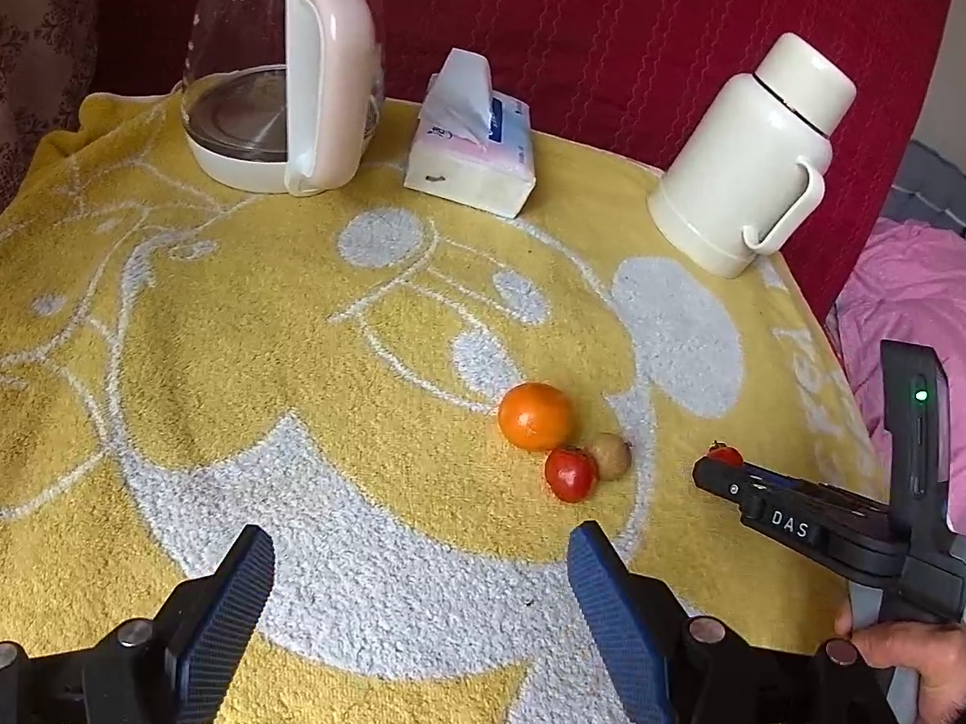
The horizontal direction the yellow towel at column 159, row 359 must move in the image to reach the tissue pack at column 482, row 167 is right.
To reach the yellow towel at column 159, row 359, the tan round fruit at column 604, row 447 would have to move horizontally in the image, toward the left.
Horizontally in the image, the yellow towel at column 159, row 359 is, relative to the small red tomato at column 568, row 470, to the left.
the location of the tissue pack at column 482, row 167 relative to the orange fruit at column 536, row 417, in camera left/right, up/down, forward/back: 0.5 inches left, 7.0 inches up and 3.4 inches forward
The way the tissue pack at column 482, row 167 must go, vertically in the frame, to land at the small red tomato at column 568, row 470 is down.
